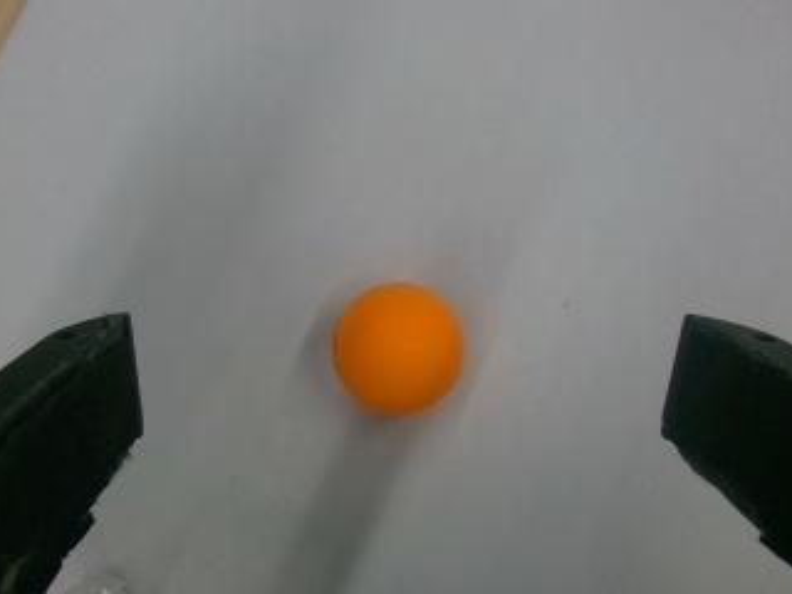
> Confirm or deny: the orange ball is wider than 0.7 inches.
Yes
